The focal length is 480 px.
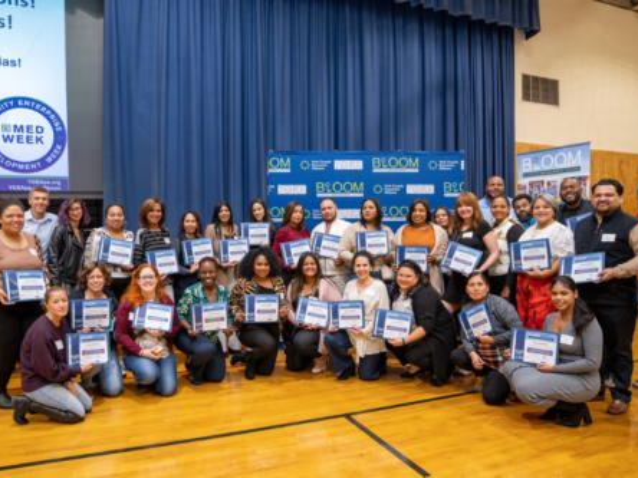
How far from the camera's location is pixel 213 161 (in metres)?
6.38

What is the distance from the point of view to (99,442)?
2.83m

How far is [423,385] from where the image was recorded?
407 centimetres

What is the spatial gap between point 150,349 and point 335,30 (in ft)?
18.2

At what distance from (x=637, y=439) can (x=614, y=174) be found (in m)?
8.38

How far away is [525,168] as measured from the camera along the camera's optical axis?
7.22 m

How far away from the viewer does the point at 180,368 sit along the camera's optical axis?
4.49 meters

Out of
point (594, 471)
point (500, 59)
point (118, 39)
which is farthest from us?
point (500, 59)

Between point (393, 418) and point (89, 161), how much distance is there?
4.74 metres

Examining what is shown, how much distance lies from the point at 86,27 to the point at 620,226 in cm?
598

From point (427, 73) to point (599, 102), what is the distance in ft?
13.9

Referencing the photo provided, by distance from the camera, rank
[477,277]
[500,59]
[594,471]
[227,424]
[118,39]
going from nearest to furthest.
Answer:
[594,471] < [227,424] < [477,277] < [118,39] < [500,59]

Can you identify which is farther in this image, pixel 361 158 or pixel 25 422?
pixel 361 158

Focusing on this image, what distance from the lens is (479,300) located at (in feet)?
12.6

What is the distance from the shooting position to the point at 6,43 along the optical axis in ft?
16.8

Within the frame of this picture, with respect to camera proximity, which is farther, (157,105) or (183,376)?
(157,105)

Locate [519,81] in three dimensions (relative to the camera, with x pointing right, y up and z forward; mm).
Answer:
(3547, 2815, 8856)

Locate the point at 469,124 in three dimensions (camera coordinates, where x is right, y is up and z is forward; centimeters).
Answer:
(249, 192, 824)

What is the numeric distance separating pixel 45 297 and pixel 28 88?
10.9ft

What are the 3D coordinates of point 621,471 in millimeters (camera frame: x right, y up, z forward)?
(1584, -1226, 2659)

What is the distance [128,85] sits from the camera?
591 centimetres

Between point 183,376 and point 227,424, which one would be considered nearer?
point 227,424

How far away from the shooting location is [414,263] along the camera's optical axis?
4.18 meters
